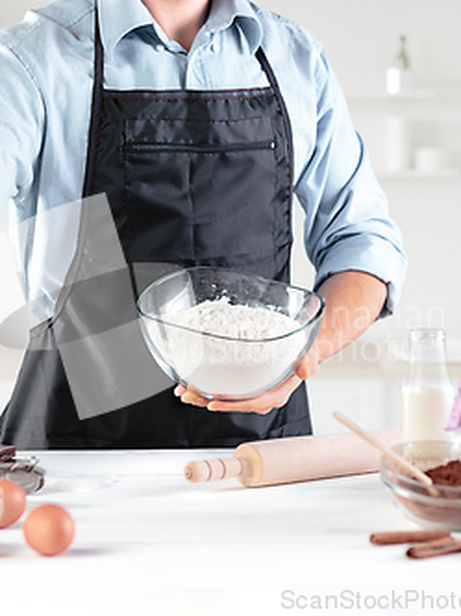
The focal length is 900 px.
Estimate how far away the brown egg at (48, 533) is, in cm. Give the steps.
Edges: (48, 503), (48, 556)
Physical span ≈ 5.6 cm
Span in the image = 556 − 503 = 53 px
Distance from the camera = focal length × physical span ÷ span in the image = 900 × 5.6 ÷ 53 = 95.1 cm
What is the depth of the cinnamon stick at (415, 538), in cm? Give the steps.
Edges: (369, 539), (451, 535)
Physical span ≈ 8.8 cm
Span in the image = √((451 − 369)² + (539 − 535)²) = 82 px
Distance from the camera = focal length × physical span ÷ span in the image = 900 × 8.8 ÷ 82 = 96.6 cm
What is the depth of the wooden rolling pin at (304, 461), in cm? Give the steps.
Edges: (183, 468), (401, 441)
Physical span ≈ 29.9 cm
Span in the image = √((401 − 183)² + (468 − 441)²) = 220 px
Distance from the camera = focal length × physical span ÷ span in the image = 900 × 29.9 ÷ 220 = 122.3 cm
